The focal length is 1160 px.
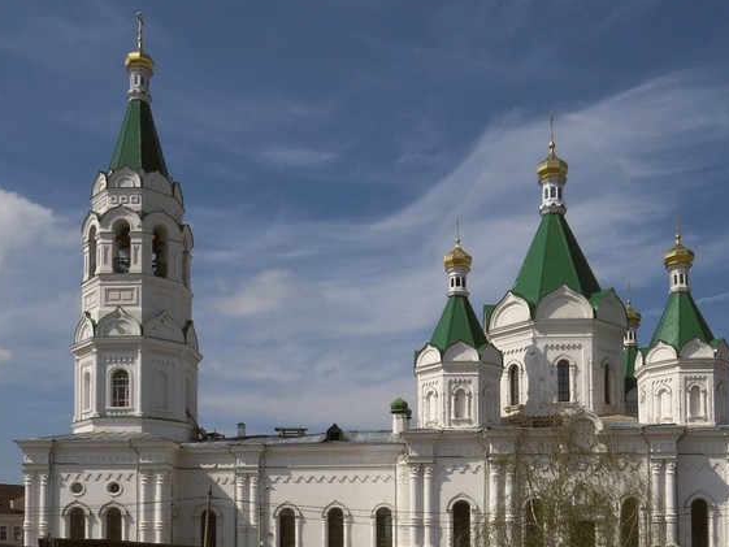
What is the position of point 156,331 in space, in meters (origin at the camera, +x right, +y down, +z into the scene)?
(-9.26, 2.62, 52.06)

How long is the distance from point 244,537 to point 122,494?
5763mm

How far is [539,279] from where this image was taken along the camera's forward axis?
175 ft

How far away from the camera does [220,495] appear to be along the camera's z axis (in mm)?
52916

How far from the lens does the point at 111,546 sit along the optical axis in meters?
31.1

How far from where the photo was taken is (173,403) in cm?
5316

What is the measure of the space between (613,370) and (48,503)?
26130 millimetres

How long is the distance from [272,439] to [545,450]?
29.6 metres

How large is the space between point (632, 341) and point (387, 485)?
1985 centimetres

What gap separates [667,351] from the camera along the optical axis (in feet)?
170

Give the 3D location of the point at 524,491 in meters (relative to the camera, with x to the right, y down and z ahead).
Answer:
(3.63, 4.96, 26.05)

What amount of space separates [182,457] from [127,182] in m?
12.7

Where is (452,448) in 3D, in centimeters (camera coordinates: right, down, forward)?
(387, 769, 5044)

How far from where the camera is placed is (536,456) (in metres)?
27.6

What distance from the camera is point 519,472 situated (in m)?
26.0

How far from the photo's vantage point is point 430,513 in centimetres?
4997

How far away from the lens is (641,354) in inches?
2121

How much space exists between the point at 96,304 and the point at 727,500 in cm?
2911
